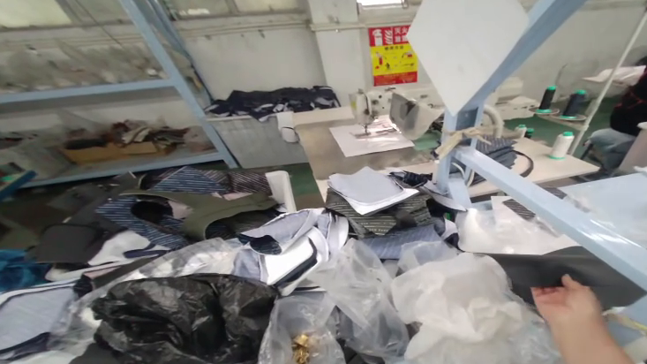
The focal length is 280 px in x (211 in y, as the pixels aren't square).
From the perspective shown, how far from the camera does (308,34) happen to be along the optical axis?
305.6cm

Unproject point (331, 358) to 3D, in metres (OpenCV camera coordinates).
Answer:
(0.010, 0.375, 0.405)

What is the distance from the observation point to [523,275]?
1.234 ft

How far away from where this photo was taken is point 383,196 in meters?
0.59

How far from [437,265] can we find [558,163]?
3.193ft

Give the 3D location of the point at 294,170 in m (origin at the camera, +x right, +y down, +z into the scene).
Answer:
(-0.299, -0.148, 3.408)

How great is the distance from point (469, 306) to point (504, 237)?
1.091ft

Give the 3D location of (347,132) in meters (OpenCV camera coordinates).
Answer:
(0.144, -0.347, 1.611)

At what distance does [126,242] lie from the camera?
1.03m

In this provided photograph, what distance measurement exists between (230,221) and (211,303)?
0.63m

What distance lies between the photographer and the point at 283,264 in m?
0.56

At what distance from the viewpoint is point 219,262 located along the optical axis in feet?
2.23

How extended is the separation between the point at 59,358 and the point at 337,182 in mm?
747

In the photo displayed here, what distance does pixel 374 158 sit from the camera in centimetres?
158.9

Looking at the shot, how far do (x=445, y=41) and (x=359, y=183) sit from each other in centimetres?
41.1

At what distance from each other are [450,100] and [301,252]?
525 millimetres

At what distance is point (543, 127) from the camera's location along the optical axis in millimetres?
1361

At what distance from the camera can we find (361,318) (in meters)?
0.41

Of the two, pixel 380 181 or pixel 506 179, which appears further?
pixel 380 181
